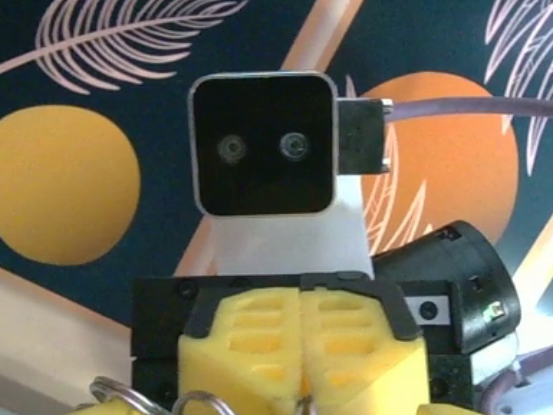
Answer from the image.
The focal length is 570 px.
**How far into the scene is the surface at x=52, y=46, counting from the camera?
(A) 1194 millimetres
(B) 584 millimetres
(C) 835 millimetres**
B

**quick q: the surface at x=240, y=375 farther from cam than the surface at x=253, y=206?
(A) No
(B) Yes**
A

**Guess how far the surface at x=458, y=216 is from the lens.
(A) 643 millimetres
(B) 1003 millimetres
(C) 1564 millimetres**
A

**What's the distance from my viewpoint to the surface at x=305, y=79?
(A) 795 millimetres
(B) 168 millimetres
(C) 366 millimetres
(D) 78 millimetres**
B

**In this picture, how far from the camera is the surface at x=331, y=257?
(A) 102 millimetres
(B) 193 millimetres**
B

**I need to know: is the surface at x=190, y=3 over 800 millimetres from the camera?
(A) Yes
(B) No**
B

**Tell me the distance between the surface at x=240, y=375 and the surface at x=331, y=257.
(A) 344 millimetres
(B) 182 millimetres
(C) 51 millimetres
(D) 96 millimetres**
D

